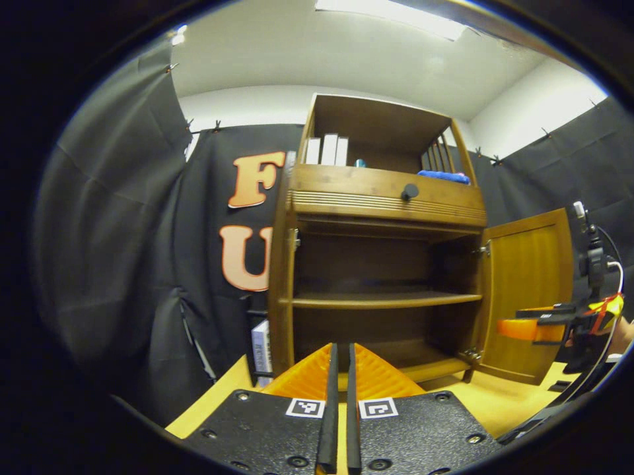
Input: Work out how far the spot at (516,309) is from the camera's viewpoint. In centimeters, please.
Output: 30
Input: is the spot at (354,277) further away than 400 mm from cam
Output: yep
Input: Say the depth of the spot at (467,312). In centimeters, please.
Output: 51
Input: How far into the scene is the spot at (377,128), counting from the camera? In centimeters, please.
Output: 81
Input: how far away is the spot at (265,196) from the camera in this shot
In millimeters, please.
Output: 935
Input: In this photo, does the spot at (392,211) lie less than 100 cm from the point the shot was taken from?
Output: yep
